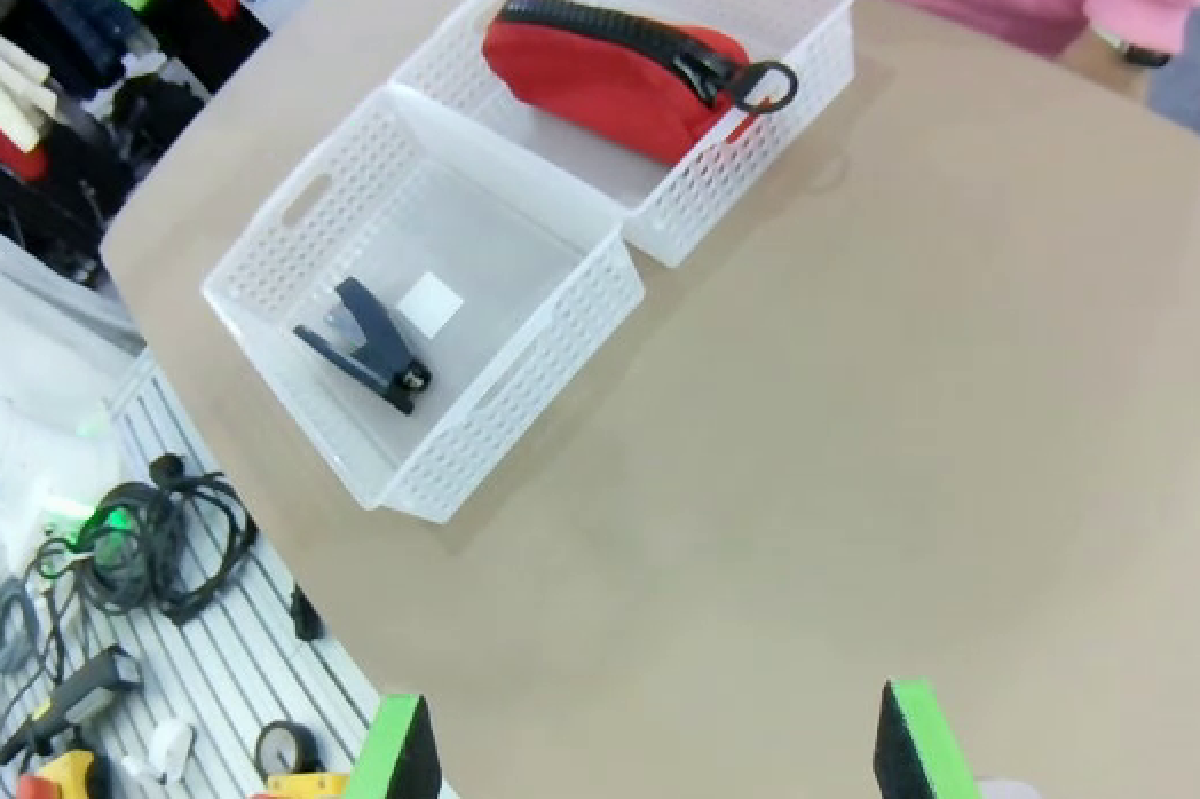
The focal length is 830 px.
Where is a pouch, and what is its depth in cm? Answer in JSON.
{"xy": [614, 69], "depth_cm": 47.9}
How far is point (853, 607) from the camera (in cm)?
40.2
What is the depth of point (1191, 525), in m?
0.35
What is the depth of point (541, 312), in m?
0.44
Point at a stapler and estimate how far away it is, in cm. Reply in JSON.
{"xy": [362, 351], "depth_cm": 54.1}
